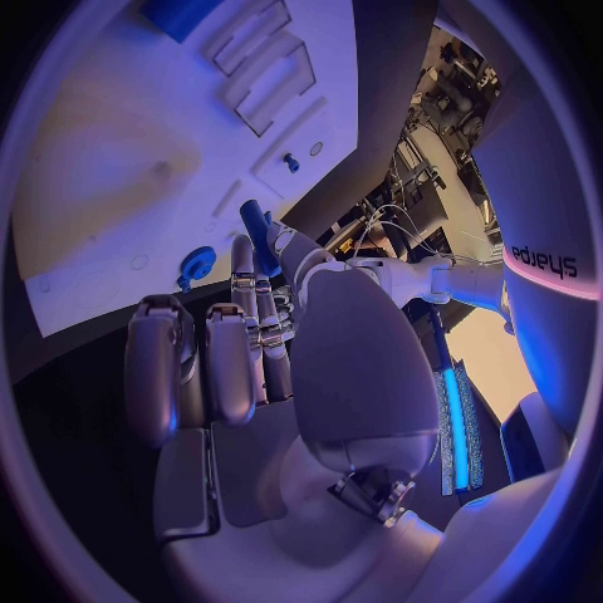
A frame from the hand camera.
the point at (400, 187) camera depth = 112.9 cm.
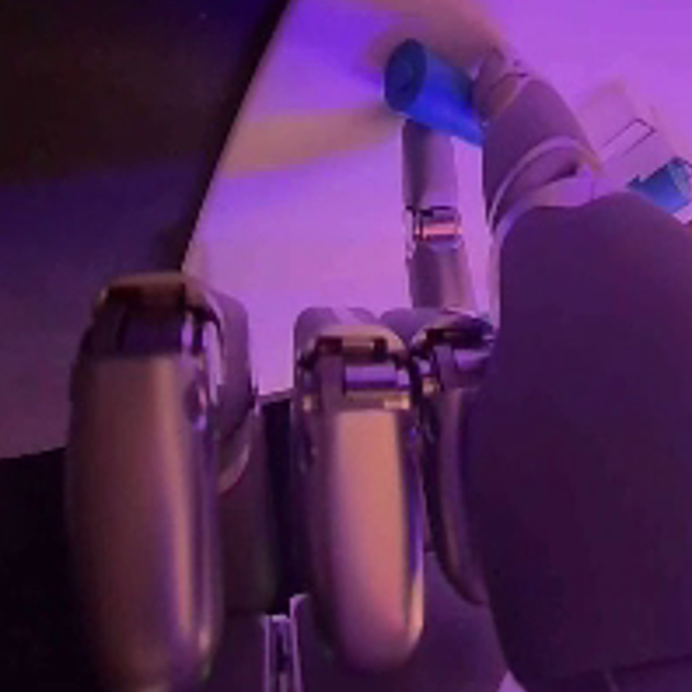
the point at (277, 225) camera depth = 16.2 cm.
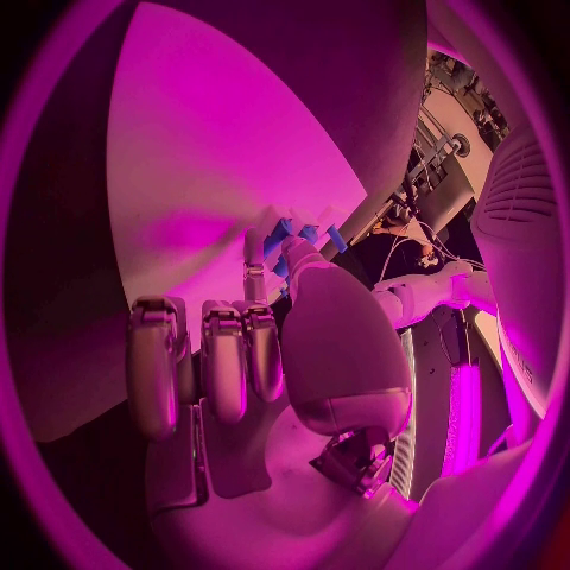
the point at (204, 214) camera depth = 8.7 cm.
